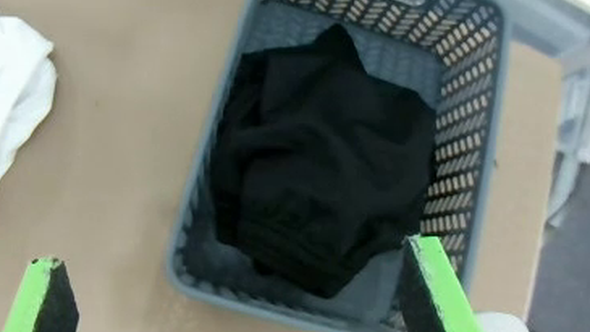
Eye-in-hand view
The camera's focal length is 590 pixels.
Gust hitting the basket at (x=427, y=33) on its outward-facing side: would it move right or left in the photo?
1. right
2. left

2

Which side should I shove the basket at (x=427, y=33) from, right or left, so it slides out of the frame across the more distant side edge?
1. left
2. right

2

